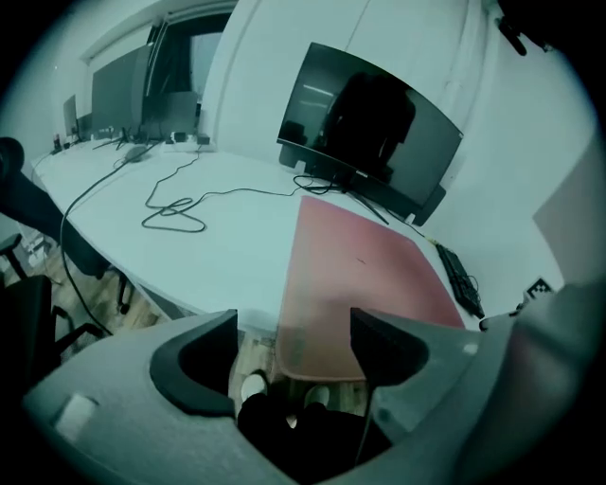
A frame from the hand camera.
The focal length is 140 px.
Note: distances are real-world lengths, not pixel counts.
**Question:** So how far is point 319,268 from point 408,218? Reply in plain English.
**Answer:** As the crow flies, point 319,268 to point 408,218 is 69.9 cm.

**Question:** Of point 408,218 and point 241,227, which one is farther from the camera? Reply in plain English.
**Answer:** As for point 241,227 and point 408,218, the farther away is point 408,218.

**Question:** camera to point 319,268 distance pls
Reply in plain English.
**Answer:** Relative to the camera, point 319,268 sits at a depth of 20.0 cm.

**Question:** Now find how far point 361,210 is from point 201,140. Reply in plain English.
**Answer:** The straight-line distance between point 201,140 and point 361,210 is 66.4 cm.

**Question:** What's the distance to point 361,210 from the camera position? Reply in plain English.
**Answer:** The photo places point 361,210 at a depth of 47.9 cm.

